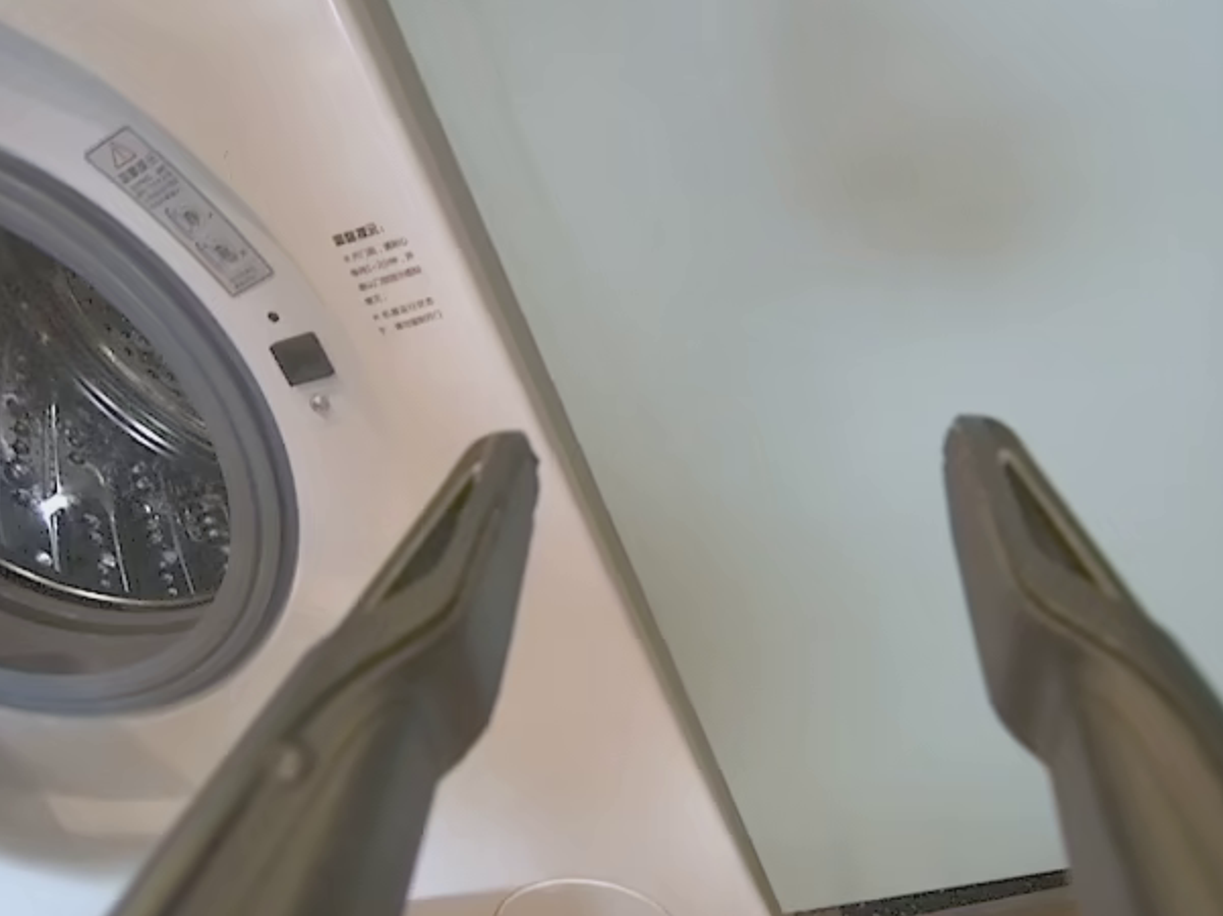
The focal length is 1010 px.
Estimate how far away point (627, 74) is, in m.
0.379
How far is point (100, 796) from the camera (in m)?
0.587
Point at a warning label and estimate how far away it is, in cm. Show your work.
Position in the image: (155, 184)
Edge pixels: (107, 139), (258, 284)
Span in pixels = sqrt((258 - 107)**2 + (284 - 139)**2) = 209 px
True span ~ 8.3 cm
Depth = focal length * true span / span in pixels = 1010 * 8.3 / 209 = 40.1 cm
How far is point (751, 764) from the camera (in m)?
0.530
